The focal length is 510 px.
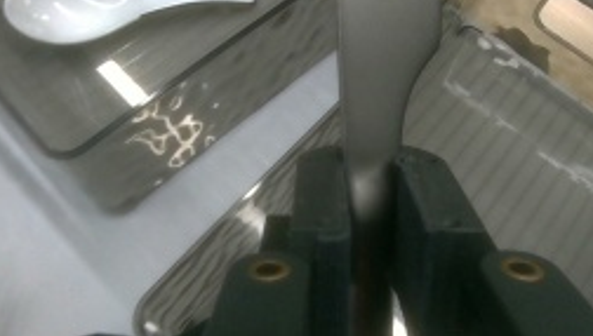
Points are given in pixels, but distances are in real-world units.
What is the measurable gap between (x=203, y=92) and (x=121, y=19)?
0.321 ft

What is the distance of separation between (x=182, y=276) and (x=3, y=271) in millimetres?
119

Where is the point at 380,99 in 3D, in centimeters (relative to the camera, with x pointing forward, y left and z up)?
(8.6, -1.4, 1.2)

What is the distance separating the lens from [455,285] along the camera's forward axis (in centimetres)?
7.1

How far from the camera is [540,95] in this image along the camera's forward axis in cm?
30.7

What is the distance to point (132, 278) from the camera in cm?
25.0

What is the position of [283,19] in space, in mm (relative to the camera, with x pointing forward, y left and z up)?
(232, 6, 68)

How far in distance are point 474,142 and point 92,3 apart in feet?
0.75

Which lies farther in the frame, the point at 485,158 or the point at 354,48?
the point at 485,158

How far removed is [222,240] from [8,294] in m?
0.12

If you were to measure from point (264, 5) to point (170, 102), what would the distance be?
131 mm

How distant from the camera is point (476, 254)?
0.231 ft

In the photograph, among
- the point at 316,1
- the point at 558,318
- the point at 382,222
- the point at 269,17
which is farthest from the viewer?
the point at 316,1

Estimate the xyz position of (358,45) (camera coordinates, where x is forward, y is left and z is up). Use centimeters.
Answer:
(8.7, -1.1, 2.1)

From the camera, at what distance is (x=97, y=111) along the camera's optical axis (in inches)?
11.03

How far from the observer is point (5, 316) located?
240 mm

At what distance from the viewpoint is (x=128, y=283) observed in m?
0.25

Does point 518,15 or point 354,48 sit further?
point 518,15

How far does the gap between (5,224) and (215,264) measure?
0.424 ft

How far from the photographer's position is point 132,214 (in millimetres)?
262

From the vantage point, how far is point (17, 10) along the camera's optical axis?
0.27 m

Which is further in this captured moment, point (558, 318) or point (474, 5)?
point (474, 5)

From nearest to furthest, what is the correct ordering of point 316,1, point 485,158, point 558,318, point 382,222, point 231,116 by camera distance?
point 558,318, point 382,222, point 316,1, point 231,116, point 485,158
